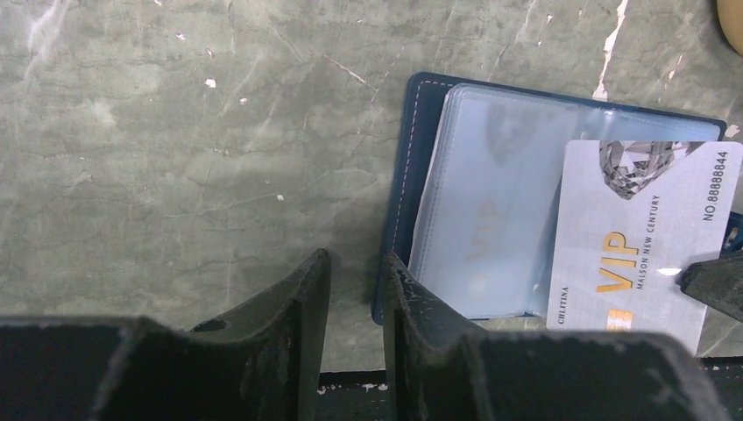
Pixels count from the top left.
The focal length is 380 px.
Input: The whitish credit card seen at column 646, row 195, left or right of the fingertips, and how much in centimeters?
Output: 11.0 centimeters right
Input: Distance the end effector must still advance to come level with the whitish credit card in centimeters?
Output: ~1.4 centimeters
